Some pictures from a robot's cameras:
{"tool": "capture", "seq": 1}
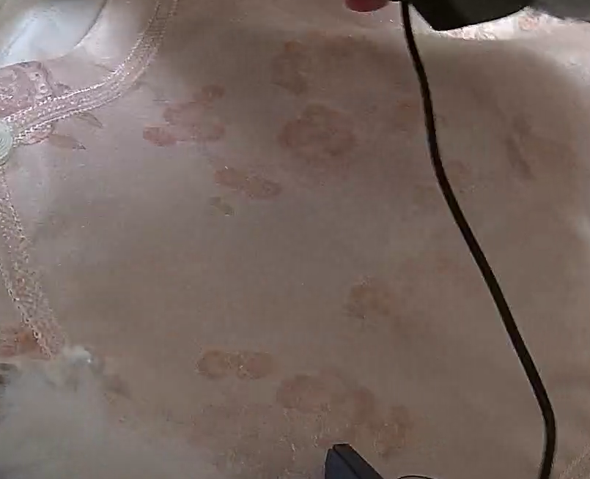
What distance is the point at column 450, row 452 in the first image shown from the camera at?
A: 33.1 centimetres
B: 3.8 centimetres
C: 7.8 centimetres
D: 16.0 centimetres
D
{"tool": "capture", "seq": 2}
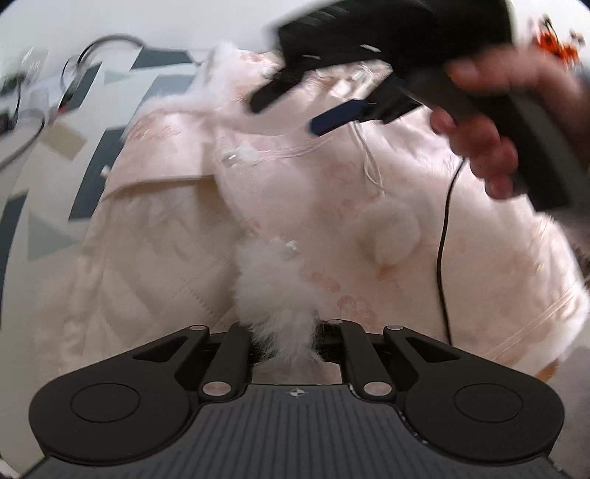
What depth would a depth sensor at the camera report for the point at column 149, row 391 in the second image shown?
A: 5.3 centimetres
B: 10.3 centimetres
A
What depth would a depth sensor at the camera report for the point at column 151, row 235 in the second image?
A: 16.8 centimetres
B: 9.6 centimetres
A
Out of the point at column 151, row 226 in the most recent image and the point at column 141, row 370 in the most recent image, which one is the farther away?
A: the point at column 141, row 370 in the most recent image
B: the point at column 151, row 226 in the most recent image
B
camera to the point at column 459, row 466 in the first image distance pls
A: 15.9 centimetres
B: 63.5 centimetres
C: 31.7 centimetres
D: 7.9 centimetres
A
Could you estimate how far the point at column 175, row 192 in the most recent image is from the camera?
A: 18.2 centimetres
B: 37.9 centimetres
A
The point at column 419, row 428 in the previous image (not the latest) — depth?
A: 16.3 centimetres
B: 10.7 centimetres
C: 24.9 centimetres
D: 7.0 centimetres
A
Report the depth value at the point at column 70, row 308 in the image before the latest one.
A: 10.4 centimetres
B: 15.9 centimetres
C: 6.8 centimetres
B
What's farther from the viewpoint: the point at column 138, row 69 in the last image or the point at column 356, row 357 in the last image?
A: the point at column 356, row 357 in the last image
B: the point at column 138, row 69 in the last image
B
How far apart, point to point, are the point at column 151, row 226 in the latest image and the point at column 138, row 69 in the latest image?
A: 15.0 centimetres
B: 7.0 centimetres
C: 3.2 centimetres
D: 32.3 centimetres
D
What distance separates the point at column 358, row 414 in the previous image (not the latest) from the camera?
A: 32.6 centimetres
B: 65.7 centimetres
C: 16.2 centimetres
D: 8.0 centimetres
C
